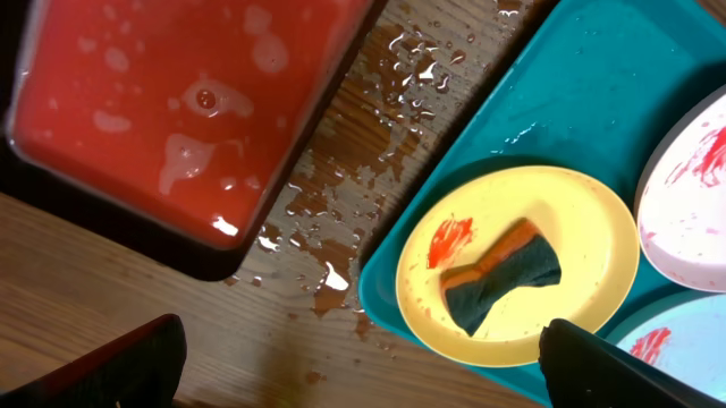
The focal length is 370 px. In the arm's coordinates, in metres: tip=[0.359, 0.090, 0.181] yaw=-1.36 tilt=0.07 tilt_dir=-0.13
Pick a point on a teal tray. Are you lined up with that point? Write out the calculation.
Teal tray: at (621, 62)
Going straight down, the gripper lands at: (358, 153)
Error right in the image ≈ 0.173 m
Error up in the image ≈ 0.064 m
Image right, in the arm's axes = (cos(yaw), sin(yaw)) = (cos(-1.36), sin(-1.36)) = (0.209, -0.978)
Image up, in the arm's axes = (-sin(yaw), cos(yaw)) = (0.978, 0.209)
Move = error right × image right + error up × image up = 0.173 × (0.209, -0.978) + 0.064 × (0.978, 0.209) = (0.099, -0.156) m
Goal = tip + move = (0.359, 0.090) + (0.099, -0.156) = (0.458, -0.066) m
Distance to move = √(0.099² + (-0.156)²) = 0.185 m
Lined up (within 0.02 m)? 0.185 ≥ 0.02, so no
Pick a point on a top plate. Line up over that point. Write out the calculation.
Top plate: at (579, 213)
Going straight down, the gripper lands at: (358, 153)
Error right in the image ≈ 0.170 m
Error up in the image ≈ -0.045 m
Image right, in the arm's axes = (cos(yaw), sin(yaw)) = (cos(-1.36), sin(-1.36)) = (0.209, -0.978)
Image up, in the arm's axes = (-sin(yaw), cos(yaw)) = (0.978, 0.209)
Move = error right × image right + error up × image up = 0.170 × (0.209, -0.978) + (-0.045) × (0.978, 0.209) = (-0.008, -0.176) m
Goal = tip + move = (0.359, 0.090) + (-0.008, -0.176) = (0.351, -0.086) m
Distance to move = √((-0.008)² + (-0.176)²) = 0.176 m
Lined up to begin with (within 0.02 m)? 0.176 ≥ 0.02, so no
